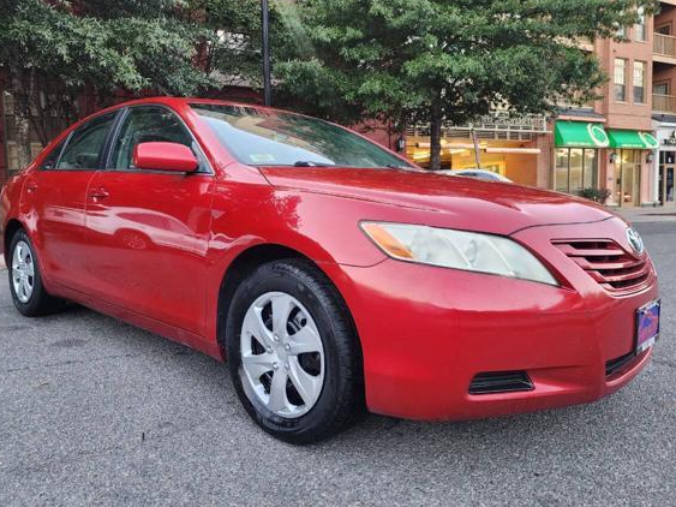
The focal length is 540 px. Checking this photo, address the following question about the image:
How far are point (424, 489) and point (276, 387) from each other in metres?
0.68

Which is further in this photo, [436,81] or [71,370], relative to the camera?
[436,81]

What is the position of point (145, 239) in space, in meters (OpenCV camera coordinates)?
(-0.99, -0.07, 2.79)

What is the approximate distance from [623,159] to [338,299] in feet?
97.3

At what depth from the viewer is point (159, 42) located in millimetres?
8946

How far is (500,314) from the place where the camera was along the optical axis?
177cm

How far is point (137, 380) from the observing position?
9.57 ft

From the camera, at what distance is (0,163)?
1424 cm

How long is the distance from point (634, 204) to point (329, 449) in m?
30.2

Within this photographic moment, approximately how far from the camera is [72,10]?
33.5ft

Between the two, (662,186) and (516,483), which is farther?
(662,186)

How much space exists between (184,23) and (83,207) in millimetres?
9166

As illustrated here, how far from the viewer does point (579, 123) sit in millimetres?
25170

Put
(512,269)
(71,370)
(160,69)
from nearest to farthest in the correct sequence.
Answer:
1. (512,269)
2. (71,370)
3. (160,69)

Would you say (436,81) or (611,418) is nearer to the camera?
(611,418)

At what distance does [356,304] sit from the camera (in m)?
1.91

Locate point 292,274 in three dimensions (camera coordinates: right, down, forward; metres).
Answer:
(-0.18, 0.08, 2.10)

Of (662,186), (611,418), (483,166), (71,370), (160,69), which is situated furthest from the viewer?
(662,186)

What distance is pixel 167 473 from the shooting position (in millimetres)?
1992

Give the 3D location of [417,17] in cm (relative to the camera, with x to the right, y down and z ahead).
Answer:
(160, -477, 1082)

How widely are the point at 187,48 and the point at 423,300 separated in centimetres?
882

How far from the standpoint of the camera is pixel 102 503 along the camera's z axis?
1.81 metres

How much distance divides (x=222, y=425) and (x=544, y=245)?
5.03 ft
